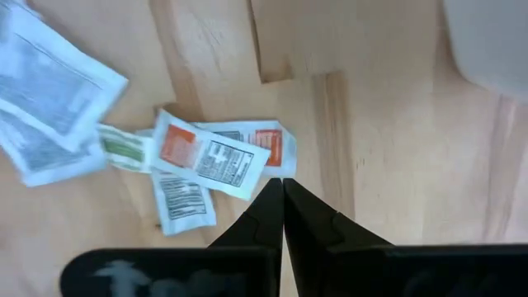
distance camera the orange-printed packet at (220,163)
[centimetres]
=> 15.0 centimetres
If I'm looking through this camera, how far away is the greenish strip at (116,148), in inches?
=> 5.7 inches
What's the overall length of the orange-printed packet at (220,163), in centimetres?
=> 6.2 centimetres
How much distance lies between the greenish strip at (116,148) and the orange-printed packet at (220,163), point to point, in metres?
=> 0.056 metres
